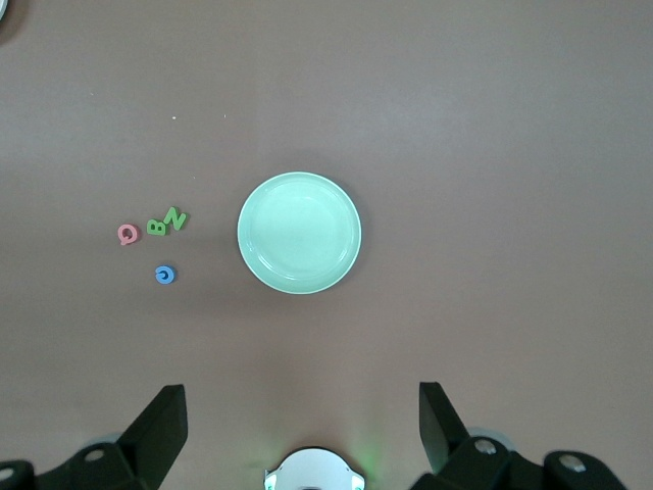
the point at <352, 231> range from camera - 25.3 in
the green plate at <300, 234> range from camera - 25.7 in
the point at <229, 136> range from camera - 24.8 in
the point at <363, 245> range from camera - 26.0 in
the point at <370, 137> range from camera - 24.6 in
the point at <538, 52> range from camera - 23.5 in
